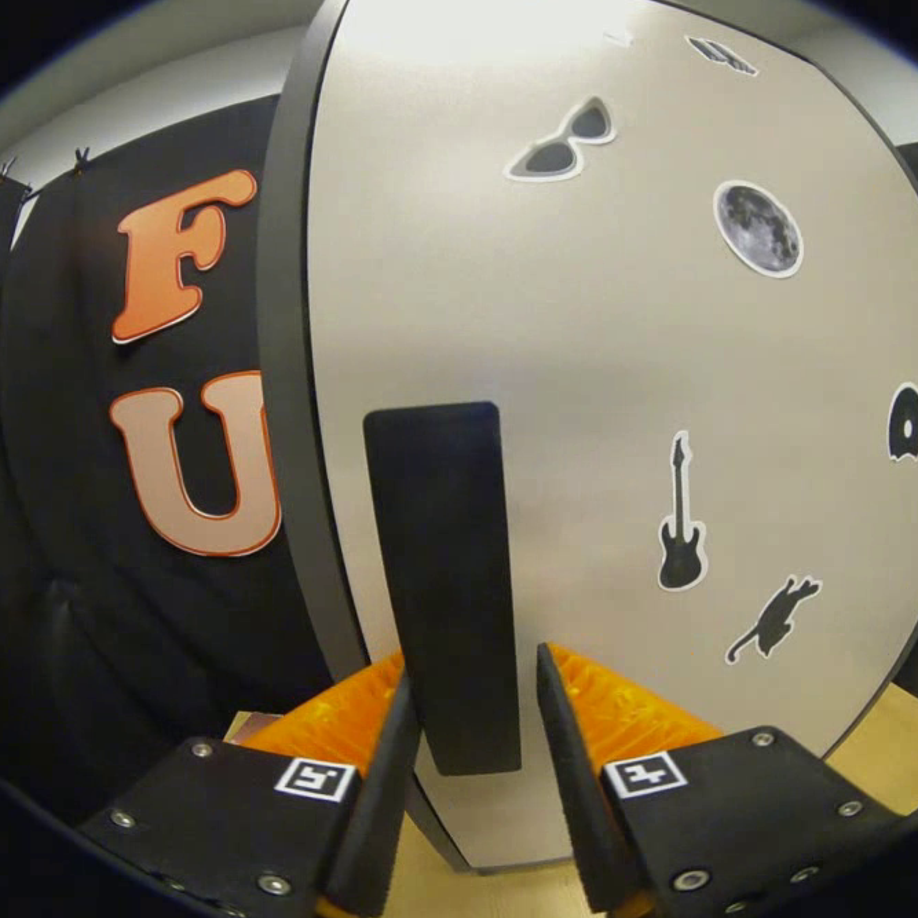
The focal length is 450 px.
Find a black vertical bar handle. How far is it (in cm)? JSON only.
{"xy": [436, 441], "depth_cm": 9.9}
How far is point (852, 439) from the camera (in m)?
0.147
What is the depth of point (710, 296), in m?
0.131
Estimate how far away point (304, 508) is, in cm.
13.3
